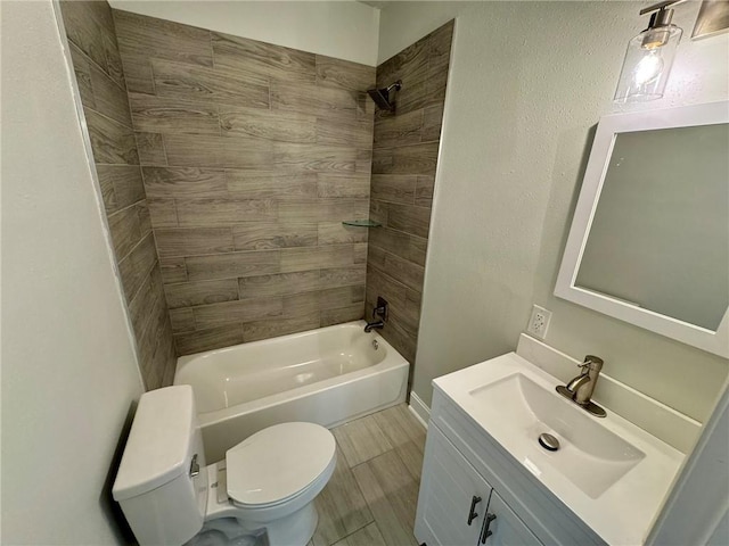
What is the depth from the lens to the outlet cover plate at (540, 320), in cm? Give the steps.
Edges: (543, 307), (534, 337)
Actual span across the line of sight ≈ 12.4 cm
Span in pixels = √((543 − 534)² + (337 − 307)²) = 31 px
Focal length ≈ 290 px
Depth = focal length × actual span / span in pixels = 290 × 12.4 / 31 = 116.0 cm
